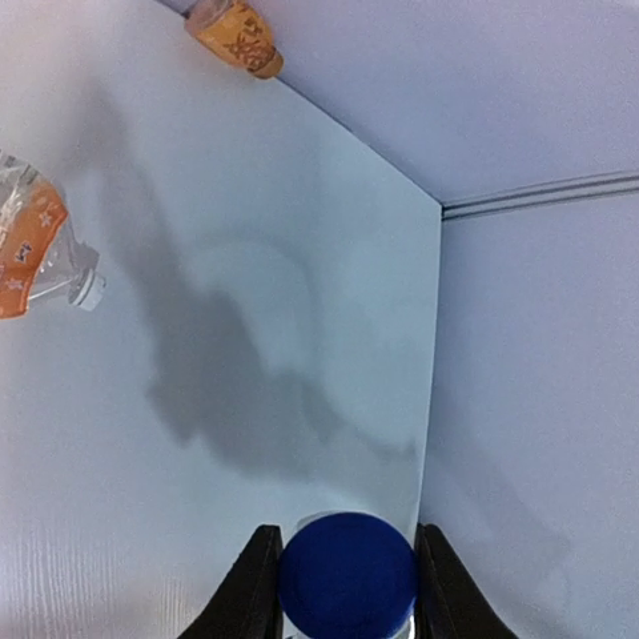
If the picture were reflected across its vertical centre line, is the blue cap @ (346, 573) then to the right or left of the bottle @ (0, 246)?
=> Left.
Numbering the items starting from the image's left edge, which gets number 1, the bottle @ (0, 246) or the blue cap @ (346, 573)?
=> The bottle.
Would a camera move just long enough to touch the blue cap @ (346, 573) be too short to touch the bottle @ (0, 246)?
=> Yes.
